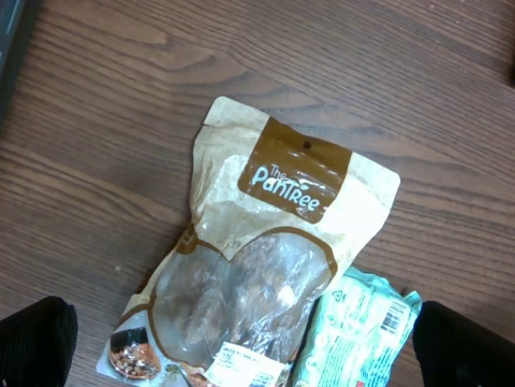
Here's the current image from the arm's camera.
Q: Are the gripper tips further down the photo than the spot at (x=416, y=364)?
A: No.
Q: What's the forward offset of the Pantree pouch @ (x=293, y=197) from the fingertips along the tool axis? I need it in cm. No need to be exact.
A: 15 cm.
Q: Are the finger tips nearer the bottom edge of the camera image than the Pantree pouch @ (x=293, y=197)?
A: Yes.
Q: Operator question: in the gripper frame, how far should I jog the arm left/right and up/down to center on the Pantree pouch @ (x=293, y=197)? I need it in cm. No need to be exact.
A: 4 cm right, 4 cm down.
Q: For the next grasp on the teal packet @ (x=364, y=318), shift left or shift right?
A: Right.
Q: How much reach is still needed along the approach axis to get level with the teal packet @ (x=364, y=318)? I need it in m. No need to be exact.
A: 0.13 m.
